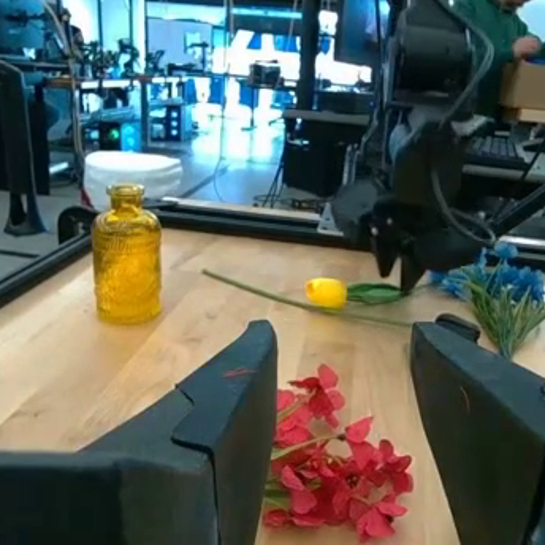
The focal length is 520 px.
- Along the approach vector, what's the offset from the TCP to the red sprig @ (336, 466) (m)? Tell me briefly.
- I'd say 0.134 meters.
